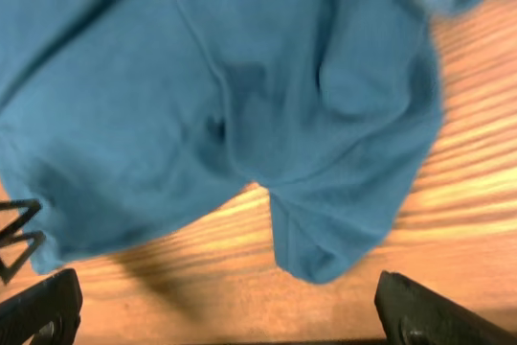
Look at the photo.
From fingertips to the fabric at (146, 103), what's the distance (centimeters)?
25 cm away.

